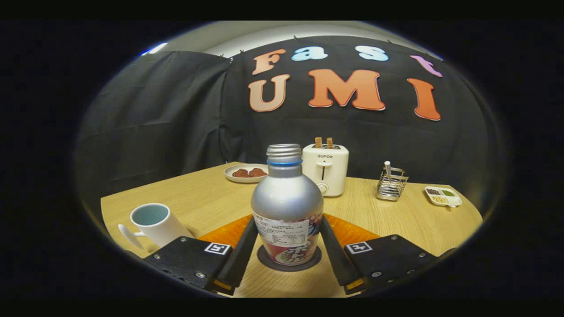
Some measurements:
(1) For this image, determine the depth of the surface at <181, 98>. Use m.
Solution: 0.617 meters.
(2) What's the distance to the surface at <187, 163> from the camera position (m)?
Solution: 0.731 meters.
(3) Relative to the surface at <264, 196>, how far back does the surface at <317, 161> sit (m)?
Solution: 0.283 meters.
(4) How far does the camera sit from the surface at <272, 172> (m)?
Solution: 0.114 meters.
